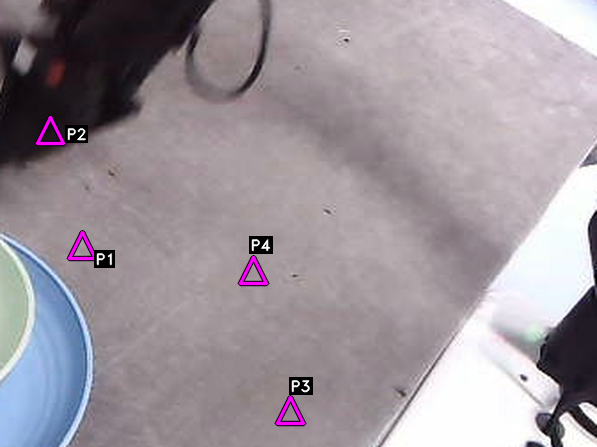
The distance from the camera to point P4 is 546 mm.
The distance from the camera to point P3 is 474 mm.
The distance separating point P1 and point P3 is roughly 169 mm.
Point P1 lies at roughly 507 mm from the camera.
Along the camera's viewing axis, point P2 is 468 mm out.
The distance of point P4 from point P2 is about 164 mm.
